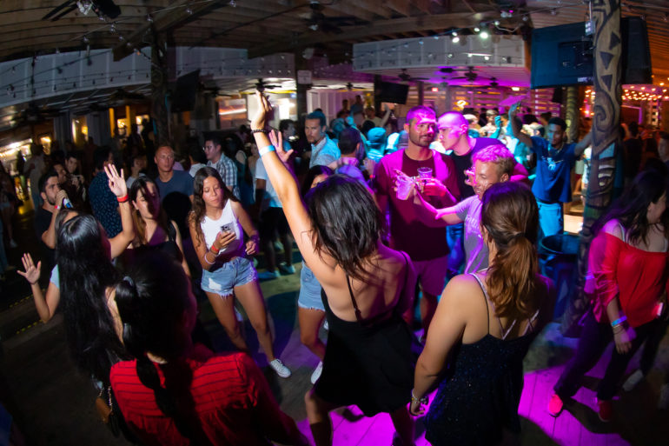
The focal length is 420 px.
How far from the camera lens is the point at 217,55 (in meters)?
12.0

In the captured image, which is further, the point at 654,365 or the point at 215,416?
the point at 654,365

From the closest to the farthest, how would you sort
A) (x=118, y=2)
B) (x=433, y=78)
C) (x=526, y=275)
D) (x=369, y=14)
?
(x=526, y=275) → (x=118, y=2) → (x=369, y=14) → (x=433, y=78)

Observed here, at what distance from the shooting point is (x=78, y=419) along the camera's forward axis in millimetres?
2980

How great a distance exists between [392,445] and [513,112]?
417 cm

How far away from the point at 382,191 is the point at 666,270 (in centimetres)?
195

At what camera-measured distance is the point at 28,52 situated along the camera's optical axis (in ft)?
30.5

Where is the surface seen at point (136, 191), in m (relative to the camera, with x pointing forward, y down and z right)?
(3.16, -0.24, -1.49)

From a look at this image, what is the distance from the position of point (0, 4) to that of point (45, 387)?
17.3ft

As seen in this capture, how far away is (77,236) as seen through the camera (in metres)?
2.05

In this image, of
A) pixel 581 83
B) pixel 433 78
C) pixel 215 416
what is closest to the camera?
pixel 215 416

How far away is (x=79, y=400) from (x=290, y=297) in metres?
2.22

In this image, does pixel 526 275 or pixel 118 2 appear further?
pixel 118 2

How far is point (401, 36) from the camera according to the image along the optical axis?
12.1 m

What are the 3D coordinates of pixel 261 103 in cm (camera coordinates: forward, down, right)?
(212, -61, -37)

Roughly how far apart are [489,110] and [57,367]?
803cm

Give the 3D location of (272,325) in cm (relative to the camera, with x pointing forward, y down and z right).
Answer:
(400, 98, -59)

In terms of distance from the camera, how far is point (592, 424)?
268cm

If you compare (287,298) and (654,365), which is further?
(287,298)

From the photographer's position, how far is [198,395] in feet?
4.24

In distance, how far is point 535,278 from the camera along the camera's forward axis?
1638mm

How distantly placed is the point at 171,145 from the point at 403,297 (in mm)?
7571

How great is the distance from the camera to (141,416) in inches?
53.2
